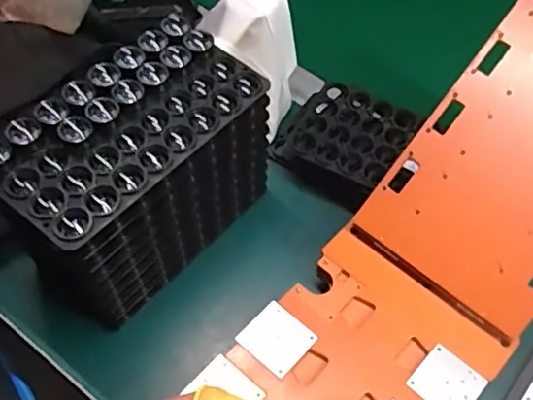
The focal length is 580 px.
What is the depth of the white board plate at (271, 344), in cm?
45.1
